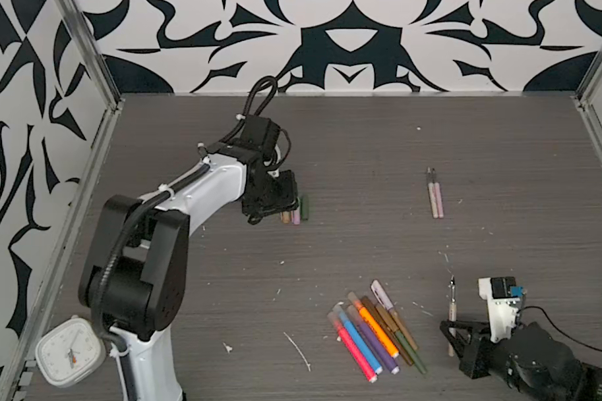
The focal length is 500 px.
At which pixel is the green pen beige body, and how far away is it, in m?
(430, 188), 1.055 m
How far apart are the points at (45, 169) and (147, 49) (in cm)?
35.7
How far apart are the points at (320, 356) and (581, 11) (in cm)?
90.8
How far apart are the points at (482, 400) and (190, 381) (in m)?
0.476
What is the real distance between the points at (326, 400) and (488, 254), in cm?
40.1
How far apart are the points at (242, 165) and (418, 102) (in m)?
0.685
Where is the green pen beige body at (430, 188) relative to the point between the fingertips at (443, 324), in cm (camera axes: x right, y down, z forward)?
2.8, -20.1, 24.2
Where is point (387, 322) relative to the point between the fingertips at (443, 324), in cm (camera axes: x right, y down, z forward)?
-8.5, 1.5, 5.5
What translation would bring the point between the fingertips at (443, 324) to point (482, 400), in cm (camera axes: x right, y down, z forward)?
6.0, 11.5, -1.3
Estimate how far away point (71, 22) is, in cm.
108.2
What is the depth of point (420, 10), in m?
1.110
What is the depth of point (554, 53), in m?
1.191
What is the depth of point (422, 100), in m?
1.272
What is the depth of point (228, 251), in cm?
96.8
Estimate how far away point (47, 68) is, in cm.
101.2
